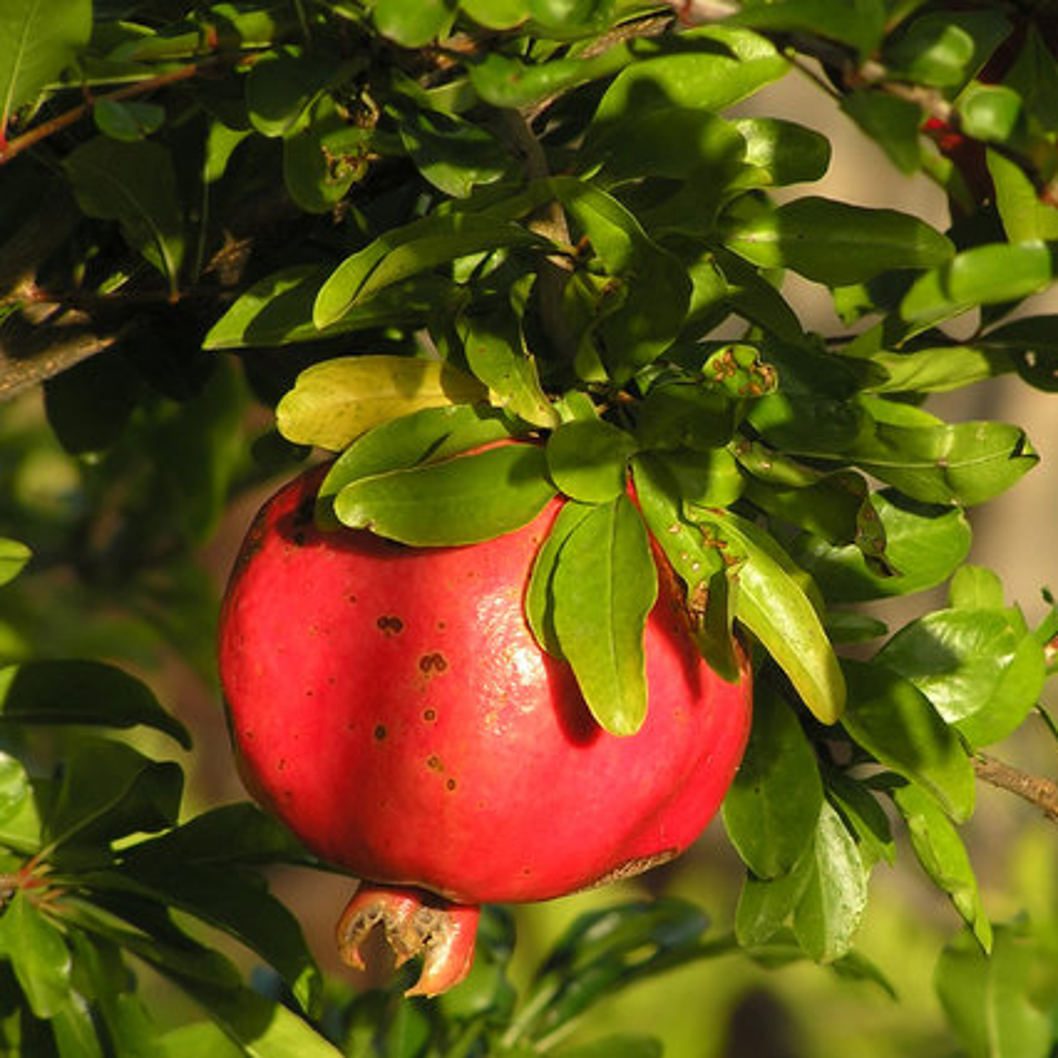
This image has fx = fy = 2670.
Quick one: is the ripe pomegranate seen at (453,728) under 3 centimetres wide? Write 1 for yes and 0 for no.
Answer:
0
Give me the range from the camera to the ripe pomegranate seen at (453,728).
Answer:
about 41.1 centimetres
